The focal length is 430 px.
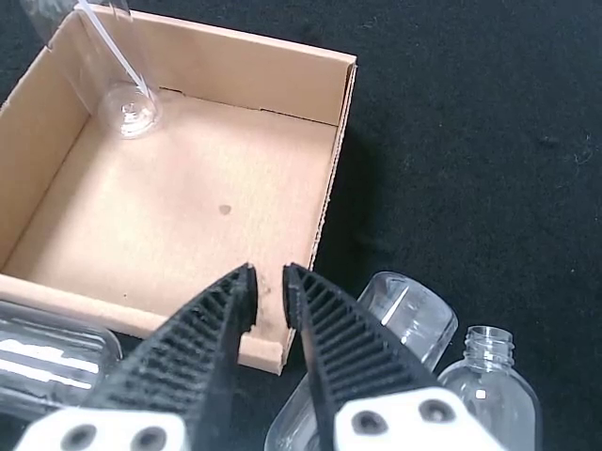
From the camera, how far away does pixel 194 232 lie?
22.5cm

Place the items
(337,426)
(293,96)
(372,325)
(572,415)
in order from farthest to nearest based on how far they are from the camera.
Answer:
(293,96), (572,415), (372,325), (337,426)

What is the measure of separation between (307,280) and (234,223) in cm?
10.8

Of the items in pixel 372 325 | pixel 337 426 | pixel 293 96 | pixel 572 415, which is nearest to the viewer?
pixel 337 426

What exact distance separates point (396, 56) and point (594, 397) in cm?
21.7

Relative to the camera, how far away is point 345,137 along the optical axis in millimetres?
252

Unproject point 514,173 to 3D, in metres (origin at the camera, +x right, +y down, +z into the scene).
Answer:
(0.124, -0.026, 0.243)

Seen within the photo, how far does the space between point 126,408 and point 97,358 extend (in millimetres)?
99

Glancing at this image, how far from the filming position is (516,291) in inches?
8.46

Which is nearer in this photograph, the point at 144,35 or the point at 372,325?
the point at 372,325

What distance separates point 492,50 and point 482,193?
0.108 metres

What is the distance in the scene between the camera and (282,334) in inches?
7.91

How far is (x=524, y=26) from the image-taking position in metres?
0.288

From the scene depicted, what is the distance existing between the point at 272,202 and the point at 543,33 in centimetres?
21.9

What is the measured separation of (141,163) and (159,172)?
1.2 cm

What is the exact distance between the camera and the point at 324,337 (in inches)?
4.08

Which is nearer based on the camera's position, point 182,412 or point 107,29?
point 182,412

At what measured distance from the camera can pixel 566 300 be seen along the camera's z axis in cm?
21.3

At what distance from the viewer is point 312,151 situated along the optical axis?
0.244m

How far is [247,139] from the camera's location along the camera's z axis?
248 mm

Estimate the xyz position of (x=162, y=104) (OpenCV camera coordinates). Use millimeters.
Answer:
(-80, -69, 256)

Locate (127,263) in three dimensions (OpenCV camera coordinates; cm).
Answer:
(-8.5, 2.2, 21.7)

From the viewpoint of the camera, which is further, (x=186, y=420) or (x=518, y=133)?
(x=518, y=133)
